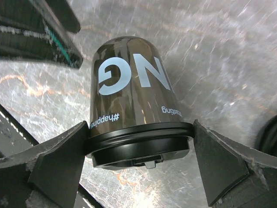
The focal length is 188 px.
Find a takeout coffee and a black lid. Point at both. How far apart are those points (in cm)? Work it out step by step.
Takeout coffee: at (131, 86), depth ≈ 13.0 cm
Black lid: at (139, 141), depth ≈ 11.2 cm
Gap across the image ≈ 3.5 cm
Depth gap = 13.0 - 11.2 = 1.8 cm
Distance = √(gap across the image² + depth gap²) = √(3.5² + 1.8²) = 3.9 cm
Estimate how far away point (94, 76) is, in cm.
15.2
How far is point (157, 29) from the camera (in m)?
0.239
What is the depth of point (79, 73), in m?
0.252
